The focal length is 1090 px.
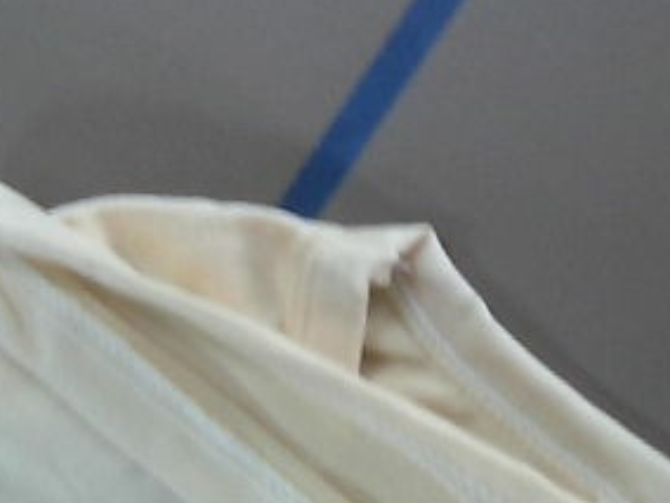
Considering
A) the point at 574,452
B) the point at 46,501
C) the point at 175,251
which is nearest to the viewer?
the point at 574,452

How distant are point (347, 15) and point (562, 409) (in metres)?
0.098

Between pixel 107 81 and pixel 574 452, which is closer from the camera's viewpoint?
pixel 574 452

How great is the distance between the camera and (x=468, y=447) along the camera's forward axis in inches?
8.63

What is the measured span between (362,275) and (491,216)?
1.18 inches

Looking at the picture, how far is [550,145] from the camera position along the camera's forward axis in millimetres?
223

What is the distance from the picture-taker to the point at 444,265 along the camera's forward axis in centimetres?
23.0

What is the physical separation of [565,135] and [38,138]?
13.0 cm

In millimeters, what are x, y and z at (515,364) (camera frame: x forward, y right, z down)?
(223, 37, 23)

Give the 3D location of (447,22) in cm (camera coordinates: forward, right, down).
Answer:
(23.2, 2.4, -4.9)

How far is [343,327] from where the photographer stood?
23.1 centimetres

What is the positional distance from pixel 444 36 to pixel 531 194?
3.9cm

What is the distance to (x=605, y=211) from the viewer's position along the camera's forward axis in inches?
8.58

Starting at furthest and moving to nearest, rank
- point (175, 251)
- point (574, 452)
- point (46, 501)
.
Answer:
point (46, 501)
point (175, 251)
point (574, 452)

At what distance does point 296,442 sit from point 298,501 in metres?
0.012

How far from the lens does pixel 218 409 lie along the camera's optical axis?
0.236 metres

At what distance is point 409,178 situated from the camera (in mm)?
236

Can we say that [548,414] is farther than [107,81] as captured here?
No

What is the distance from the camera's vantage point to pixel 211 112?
10.06 inches

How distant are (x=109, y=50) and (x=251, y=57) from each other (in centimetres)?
3.7

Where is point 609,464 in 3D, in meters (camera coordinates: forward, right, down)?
(0.214, 0.055, 0.043)

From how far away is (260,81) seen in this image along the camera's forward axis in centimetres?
25.1

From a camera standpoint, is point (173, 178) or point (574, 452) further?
point (173, 178)
